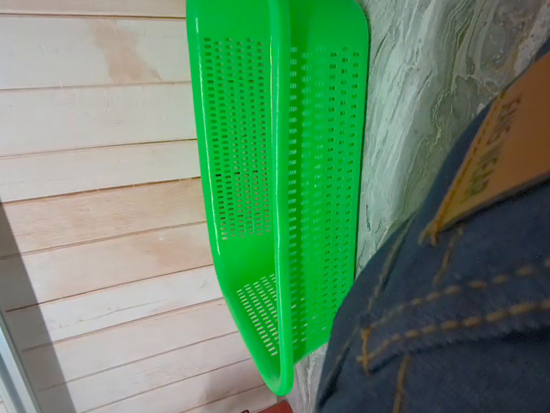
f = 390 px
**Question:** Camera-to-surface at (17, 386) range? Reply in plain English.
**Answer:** The camera's distance to the surface at (17, 386) comes out to 529 mm.

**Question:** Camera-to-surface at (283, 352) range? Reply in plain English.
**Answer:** The camera's distance to the surface at (283, 352) comes out to 326 mm.

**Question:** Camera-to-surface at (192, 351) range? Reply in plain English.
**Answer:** The camera's distance to the surface at (192, 351) comes out to 669 mm.

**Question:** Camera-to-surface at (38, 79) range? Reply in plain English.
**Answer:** The camera's distance to the surface at (38, 79) comes out to 448 mm.

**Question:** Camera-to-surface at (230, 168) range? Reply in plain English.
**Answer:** The camera's distance to the surface at (230, 168) comes out to 512 mm.

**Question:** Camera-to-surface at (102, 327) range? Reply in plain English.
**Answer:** The camera's distance to the surface at (102, 327) comes out to 594 mm.

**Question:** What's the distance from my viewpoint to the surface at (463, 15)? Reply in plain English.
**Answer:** The surface at (463, 15) appears at a camera distance of 221 mm.

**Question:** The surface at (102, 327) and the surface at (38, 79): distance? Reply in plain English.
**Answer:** A string stretched from the surface at (102, 327) to the surface at (38, 79) would measure 328 mm.

